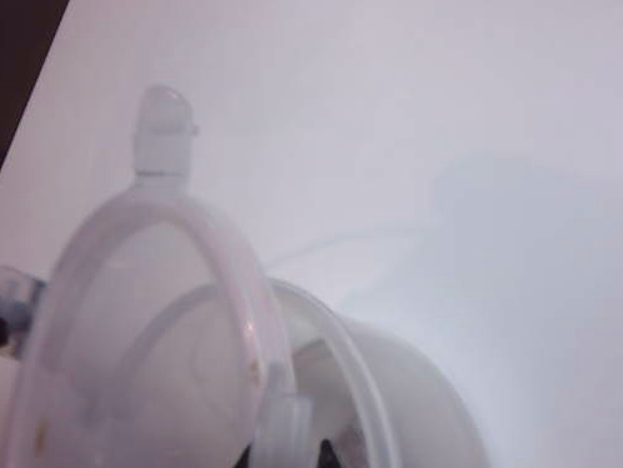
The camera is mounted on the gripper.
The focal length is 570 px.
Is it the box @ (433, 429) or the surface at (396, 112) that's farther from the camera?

The surface at (396, 112)

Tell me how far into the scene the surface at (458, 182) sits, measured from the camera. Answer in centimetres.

About 23.9 cm

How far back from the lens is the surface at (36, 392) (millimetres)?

About 194 mm

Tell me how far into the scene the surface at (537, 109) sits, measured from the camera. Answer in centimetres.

About 22.2 cm

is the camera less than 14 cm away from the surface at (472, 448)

Nope

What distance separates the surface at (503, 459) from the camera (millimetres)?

About 194 mm

